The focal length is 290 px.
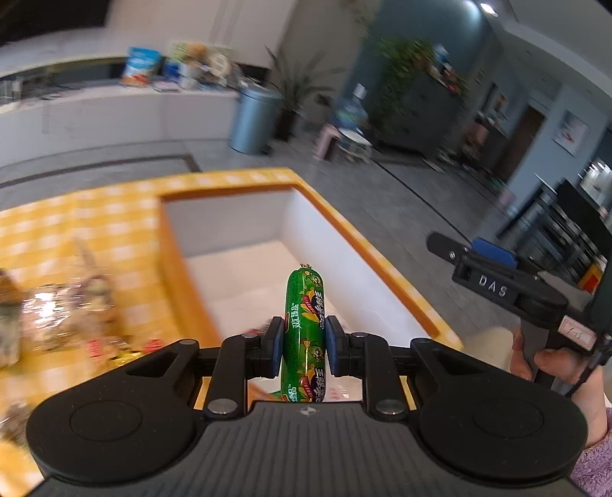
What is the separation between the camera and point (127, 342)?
0.837ft

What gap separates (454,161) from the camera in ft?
12.151

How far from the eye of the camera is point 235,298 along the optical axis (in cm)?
35.7

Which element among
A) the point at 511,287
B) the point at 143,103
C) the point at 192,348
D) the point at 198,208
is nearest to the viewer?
the point at 192,348

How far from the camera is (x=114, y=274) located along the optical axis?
30.7 centimetres

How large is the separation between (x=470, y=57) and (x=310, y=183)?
3139mm

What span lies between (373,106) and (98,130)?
2.298 metres

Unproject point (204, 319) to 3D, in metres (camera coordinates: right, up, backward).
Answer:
(-0.080, -0.050, -0.208)

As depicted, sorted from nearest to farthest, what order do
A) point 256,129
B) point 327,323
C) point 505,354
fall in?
point 327,323
point 505,354
point 256,129

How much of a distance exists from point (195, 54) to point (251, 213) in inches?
61.54

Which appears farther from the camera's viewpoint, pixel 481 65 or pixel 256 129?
pixel 481 65

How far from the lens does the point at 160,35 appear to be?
110.6 centimetres

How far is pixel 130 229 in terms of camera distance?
371 millimetres

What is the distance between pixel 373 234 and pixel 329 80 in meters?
1.456

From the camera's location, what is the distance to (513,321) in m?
1.372

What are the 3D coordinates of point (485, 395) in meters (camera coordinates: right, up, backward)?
(0.045, -0.036, -0.056)

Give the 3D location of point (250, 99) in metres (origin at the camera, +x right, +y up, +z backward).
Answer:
(-0.321, 0.874, -1.405)

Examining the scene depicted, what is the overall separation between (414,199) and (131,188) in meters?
1.978

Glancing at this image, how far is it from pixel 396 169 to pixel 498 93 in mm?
3302

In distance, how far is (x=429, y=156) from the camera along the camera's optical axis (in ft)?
10.373

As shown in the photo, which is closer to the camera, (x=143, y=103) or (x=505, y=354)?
(x=505, y=354)

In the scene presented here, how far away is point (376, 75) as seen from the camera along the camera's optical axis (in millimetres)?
2167

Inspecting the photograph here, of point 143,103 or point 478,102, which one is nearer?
point 143,103
